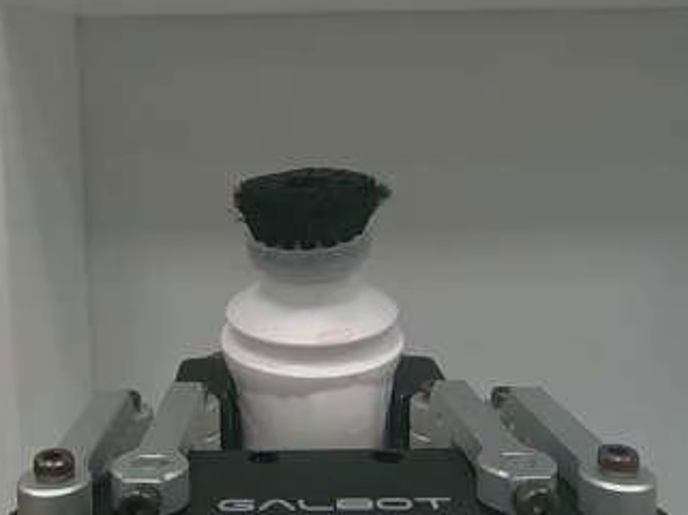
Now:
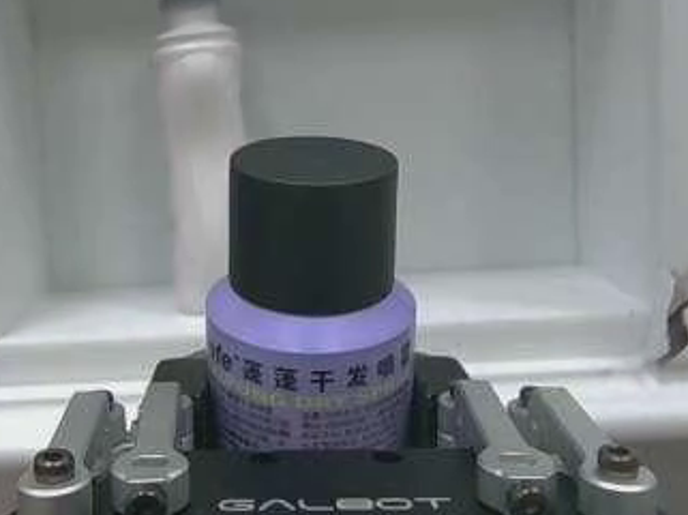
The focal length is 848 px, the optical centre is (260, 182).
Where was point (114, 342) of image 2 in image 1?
out of view
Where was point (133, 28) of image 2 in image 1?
[217, 221]
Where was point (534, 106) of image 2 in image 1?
out of view
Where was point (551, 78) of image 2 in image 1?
out of view
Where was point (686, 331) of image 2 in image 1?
out of view
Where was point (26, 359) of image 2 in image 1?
out of view
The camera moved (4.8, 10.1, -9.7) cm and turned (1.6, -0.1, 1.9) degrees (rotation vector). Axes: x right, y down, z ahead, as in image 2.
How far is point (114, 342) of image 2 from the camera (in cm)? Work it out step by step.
In image 1: out of view, so can't triangulate
Depth ≈ 33.7 cm
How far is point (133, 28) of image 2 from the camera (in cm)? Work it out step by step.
In image 1: (217, 221)
Lens distortion: small
With the camera's turn undone = (217, 221) rotated by (-1.6, 0.1, -1.9) degrees = (220, 246)
Shift in y = 246 − 28 = 218 px
Pixels from centre = 246 − 182 = 64 px
Depth = (focal length × move down − pixels from centre × move ahead) / shift = (848 × 10.1 − 64 × (-9.7)) / 218 = (8564.8 − (-620.8)) / 218 = 9185.6 / 218 = 42.1 cm
